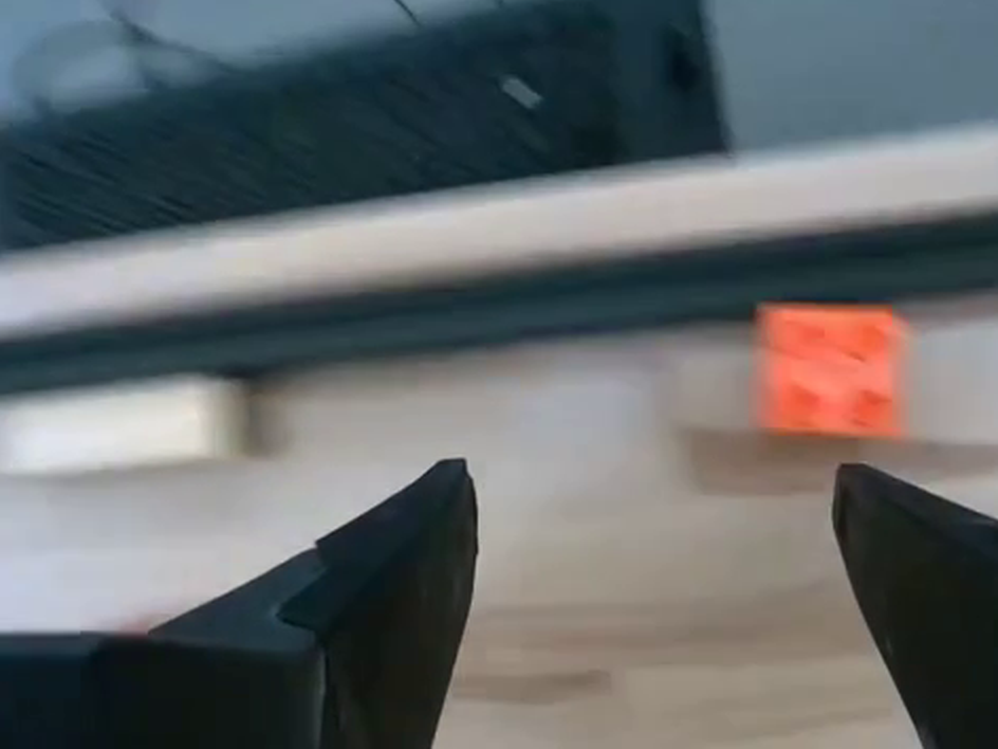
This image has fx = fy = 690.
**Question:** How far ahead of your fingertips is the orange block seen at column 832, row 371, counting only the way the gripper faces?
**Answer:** 2.9 in

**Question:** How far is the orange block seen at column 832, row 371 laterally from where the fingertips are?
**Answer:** 2.0 in to the right

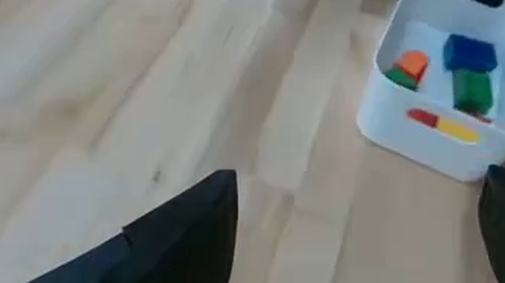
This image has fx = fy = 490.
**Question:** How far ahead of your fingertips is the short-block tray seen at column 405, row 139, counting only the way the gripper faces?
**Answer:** 11.1 in

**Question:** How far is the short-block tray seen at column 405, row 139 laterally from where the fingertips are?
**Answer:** 2.7 in to the right

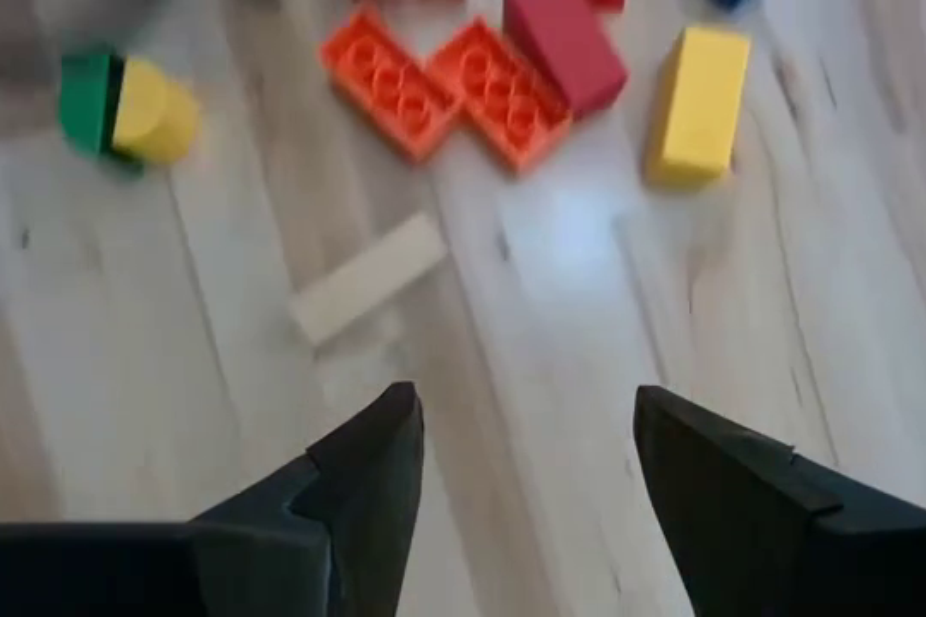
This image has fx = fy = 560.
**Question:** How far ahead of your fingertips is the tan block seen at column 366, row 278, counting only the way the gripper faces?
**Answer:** 5.8 in

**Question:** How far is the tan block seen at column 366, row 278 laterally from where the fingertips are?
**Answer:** 2.5 in to the left

